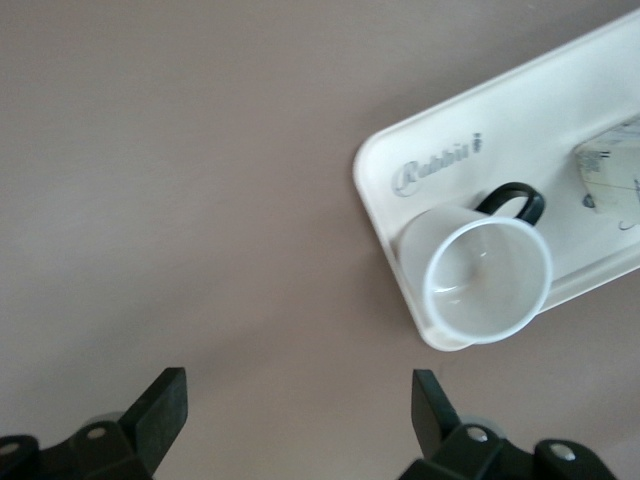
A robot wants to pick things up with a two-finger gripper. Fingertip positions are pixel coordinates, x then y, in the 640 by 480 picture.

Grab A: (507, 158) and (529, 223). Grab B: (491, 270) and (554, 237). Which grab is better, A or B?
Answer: B

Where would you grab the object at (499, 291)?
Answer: [[479, 247], [484, 183]]

